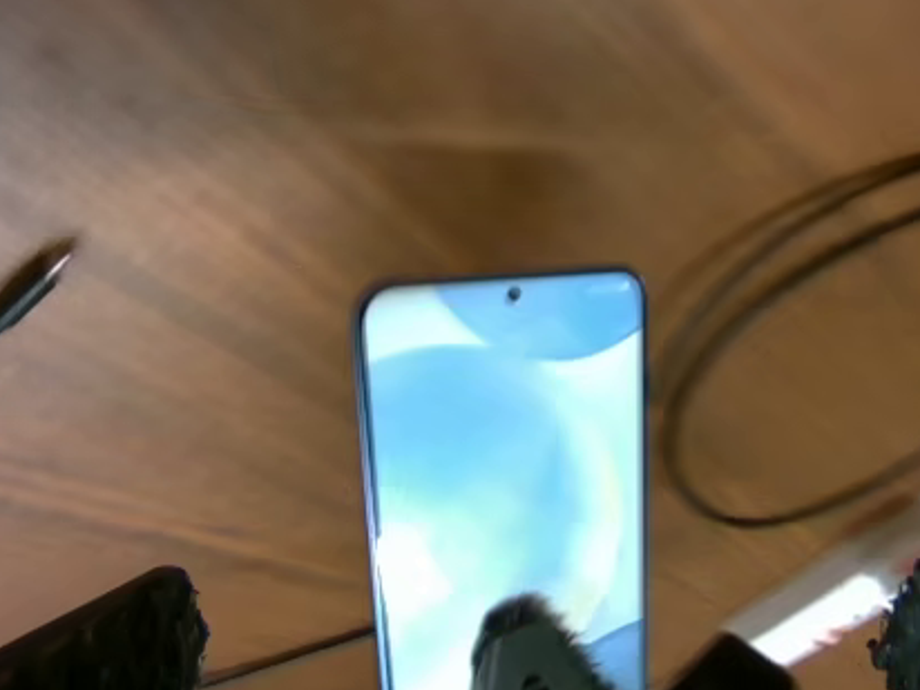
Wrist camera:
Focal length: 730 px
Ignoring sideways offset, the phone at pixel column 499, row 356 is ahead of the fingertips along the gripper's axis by 7 cm.
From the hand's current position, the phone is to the left.
